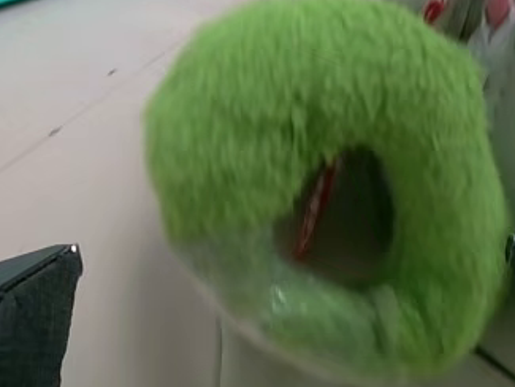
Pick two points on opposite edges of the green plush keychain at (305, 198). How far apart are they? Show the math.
True span: about 5.1 cm
Edge pixels: (165, 226), (494, 162)
Span in the image = sqrt((494 - 165)^2 + (226 - 162)^2) = 335 px
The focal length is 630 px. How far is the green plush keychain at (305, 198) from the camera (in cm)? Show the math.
Distance from the camera = focal length * true span / span in the image = 630 * 5.1 / 335 = 9.6 cm
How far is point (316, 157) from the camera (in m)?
0.09
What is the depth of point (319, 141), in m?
0.09
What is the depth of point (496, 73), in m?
0.12
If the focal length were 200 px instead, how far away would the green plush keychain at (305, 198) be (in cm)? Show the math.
Distance from the camera = focal length * true span / span in the image = 200 * 5.1 / 335 = 3.0 cm
